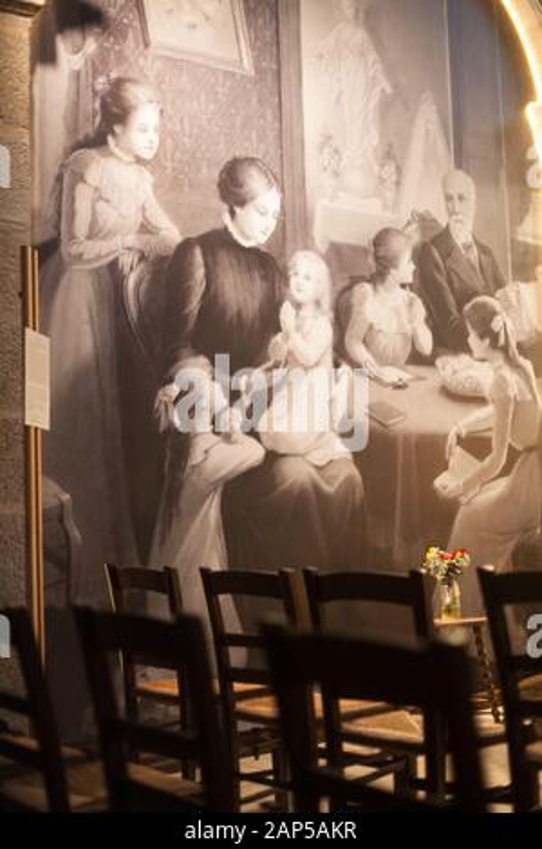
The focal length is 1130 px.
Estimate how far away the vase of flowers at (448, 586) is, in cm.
586.7
